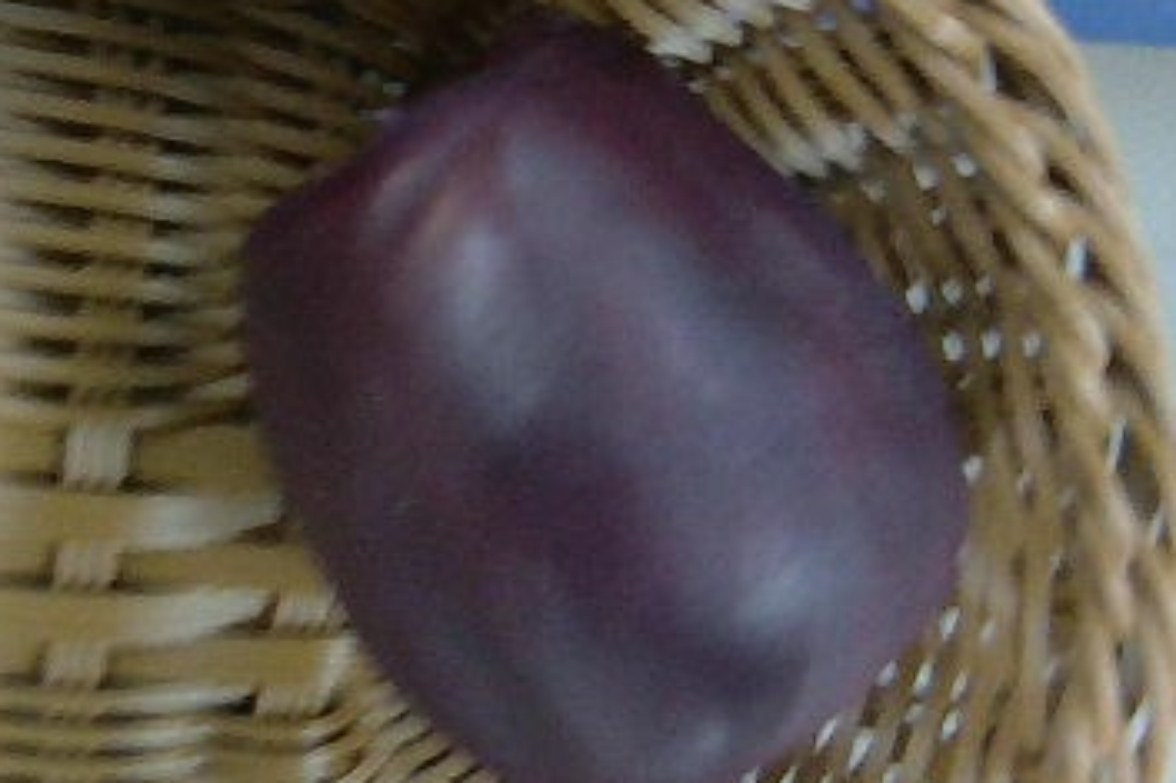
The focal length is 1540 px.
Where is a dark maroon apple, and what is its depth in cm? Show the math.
Location: (611, 431)
Endpoints: (378, 137), (820, 721)
Span in the image = √((820 - 378)² + (721 - 137)²) = 732 px
Real span ≈ 8.1 cm
Depth = focal length · real span / span in the image = 1540 · 8.1 / 732 = 17.0 cm
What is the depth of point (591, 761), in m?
0.17
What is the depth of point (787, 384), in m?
0.16
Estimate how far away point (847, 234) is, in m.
0.18
